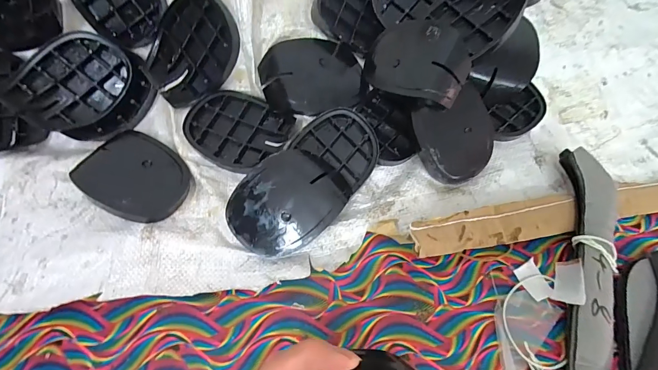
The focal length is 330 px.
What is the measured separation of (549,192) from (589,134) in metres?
0.11

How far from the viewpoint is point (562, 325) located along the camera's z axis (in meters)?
0.31

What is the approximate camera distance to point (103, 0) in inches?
15.15

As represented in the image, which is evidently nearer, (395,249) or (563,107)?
(395,249)

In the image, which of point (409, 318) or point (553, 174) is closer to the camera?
point (409, 318)

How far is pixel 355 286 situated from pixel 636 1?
53.4cm

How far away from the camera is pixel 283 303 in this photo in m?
0.31

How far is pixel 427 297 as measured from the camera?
315mm

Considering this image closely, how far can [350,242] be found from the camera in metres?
0.33

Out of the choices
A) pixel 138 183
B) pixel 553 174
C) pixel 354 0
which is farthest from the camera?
pixel 354 0

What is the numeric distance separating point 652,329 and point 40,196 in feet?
1.96

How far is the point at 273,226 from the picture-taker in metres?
0.32

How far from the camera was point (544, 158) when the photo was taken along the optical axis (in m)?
0.39

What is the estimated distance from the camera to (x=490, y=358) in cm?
29.2

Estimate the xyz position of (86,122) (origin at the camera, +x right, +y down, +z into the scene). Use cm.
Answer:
(-27.4, -7.1, 37.4)

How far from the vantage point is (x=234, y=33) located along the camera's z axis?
36.1 centimetres

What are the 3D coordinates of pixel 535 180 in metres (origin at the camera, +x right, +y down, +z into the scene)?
(0.232, -0.005, 0.373)

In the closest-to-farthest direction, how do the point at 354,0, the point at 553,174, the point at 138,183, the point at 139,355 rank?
the point at 139,355
the point at 138,183
the point at 553,174
the point at 354,0

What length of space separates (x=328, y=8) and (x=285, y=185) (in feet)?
0.78

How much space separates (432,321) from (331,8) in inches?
14.65

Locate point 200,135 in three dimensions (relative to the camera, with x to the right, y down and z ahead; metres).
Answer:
(-0.145, -0.056, 0.374)

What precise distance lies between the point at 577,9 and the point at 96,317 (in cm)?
65.2

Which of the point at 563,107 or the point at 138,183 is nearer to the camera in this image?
the point at 138,183
